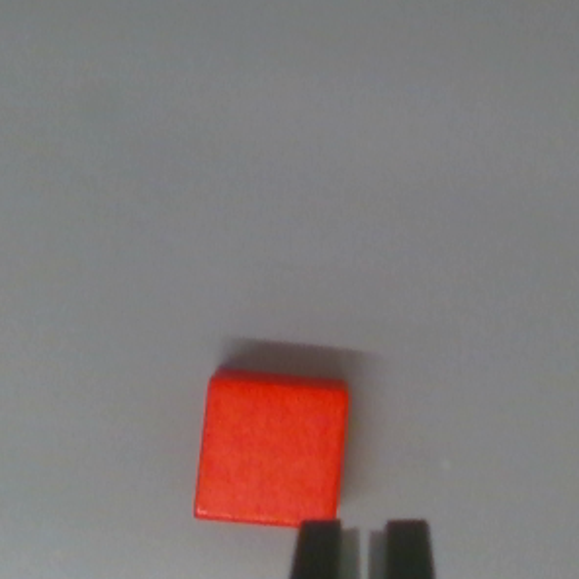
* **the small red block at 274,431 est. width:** 4 cm.
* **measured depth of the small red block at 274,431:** 38 cm.
